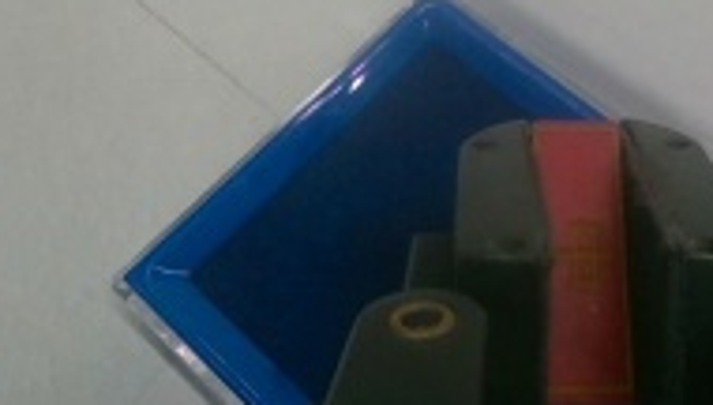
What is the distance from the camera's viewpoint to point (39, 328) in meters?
0.175

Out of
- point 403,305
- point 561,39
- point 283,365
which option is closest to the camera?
point 403,305

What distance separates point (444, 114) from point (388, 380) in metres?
0.100

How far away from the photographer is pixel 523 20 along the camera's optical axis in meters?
0.182

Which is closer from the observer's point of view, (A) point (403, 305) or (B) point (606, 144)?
(A) point (403, 305)

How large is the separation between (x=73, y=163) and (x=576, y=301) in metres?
0.130

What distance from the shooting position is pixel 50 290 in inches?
6.98

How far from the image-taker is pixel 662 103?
6.62 inches

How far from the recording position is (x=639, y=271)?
85 millimetres

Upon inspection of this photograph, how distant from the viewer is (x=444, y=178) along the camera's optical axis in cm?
15.5

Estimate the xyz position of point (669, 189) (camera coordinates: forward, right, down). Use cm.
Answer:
(8.4, 3.4, -0.1)

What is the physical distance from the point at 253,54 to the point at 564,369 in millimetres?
123

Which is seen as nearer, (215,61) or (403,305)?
(403,305)

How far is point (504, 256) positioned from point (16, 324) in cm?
12.8

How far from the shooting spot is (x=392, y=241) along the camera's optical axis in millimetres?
152

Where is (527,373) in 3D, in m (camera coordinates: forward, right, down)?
(0.080, 0.017, 0.017)

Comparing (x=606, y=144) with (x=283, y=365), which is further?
(x=283, y=365)

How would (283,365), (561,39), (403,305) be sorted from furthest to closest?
(561,39)
(283,365)
(403,305)

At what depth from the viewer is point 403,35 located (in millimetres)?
165

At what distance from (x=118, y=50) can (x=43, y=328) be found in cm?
6.4

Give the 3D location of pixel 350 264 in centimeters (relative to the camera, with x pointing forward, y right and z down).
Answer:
(15.2, 0.0, 1.1)

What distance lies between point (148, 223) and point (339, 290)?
50 millimetres

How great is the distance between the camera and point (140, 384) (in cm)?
16.7
